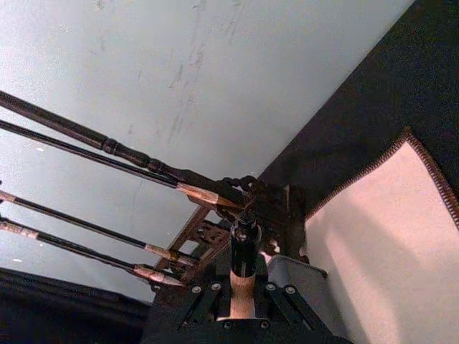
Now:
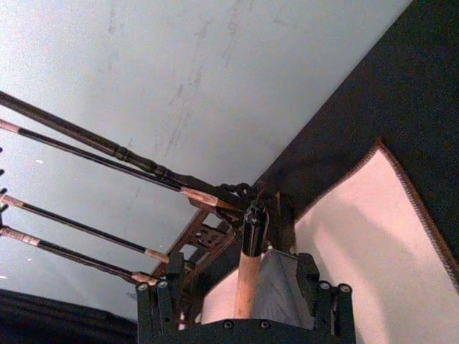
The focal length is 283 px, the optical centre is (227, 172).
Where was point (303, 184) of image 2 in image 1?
[316, 177]
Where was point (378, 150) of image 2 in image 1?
[406, 143]
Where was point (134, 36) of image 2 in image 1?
[126, 11]
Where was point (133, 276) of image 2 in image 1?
[135, 269]
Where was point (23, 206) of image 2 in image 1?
[15, 200]
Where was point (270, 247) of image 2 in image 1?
[276, 249]
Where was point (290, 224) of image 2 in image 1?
[300, 222]
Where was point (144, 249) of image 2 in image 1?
[144, 245]
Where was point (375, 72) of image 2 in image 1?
[404, 47]
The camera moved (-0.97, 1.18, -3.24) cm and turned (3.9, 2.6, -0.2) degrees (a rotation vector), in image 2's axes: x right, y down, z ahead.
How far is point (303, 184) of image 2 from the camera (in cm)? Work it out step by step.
In image 1: (316, 177)
Lens distortion: small
Corrected for the turn = (316, 177) rotated by (-3.9, -2.6, 0.2) degrees = (302, 196)
Shift in y = 196 - 184 = 12 px
Pixels from centre = 196 - 172 = 24 px
Depth = (focal length * move down - pixels from centre * move ahead) / shift = (283 * 1.18 - 24 * (-3.24)) / 12 = (333.94 - (-77.76)) / 12 = 411.7 / 12 = 34.3 cm
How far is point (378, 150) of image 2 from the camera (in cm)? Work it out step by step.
In image 1: (406, 143)
Lens distortion: small
Corrected for the turn = (406, 143) rotated by (-3.9, -2.6, 0.2) degrees = (388, 163)
Shift in y = 163 - 150 = 13 px
Pixels from centre = 163 - 172 = -9 px
Depth = (focal length * move down - pixels from centre * move ahead) / shift = (283 * 1.18 - (-9) * (-3.24)) / 13 = (333.94 - 29.16) / 13 = 304.78 / 13 = 23.4 cm
